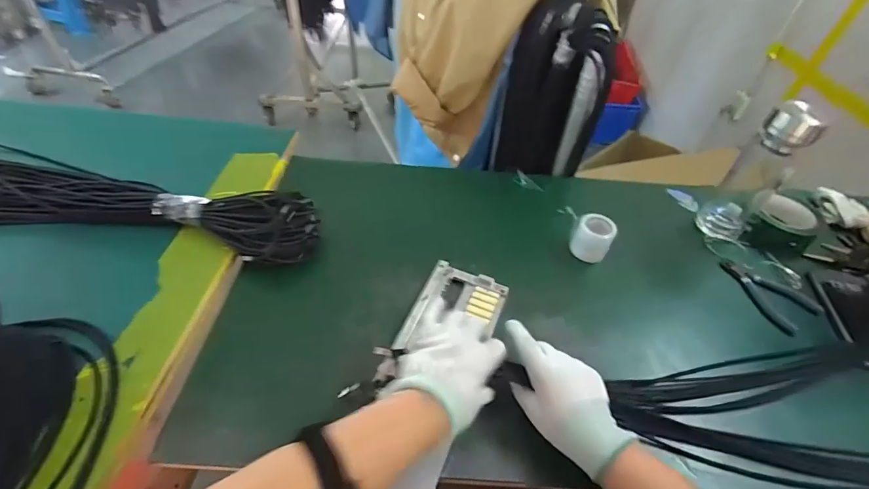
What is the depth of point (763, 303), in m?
0.585
